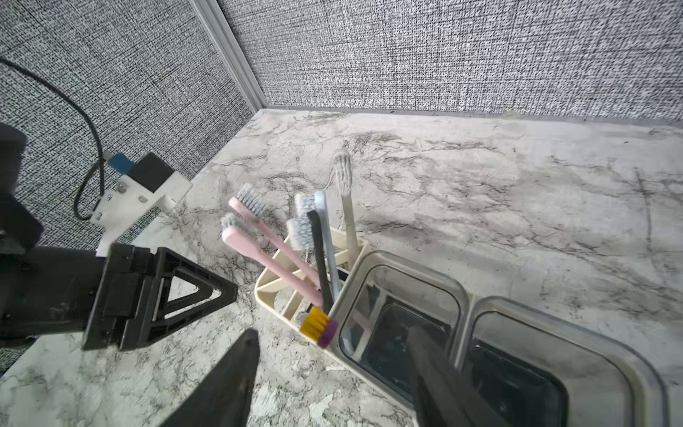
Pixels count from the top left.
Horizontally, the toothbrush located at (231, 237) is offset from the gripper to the left.
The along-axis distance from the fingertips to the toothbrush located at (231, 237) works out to 4.8 cm.
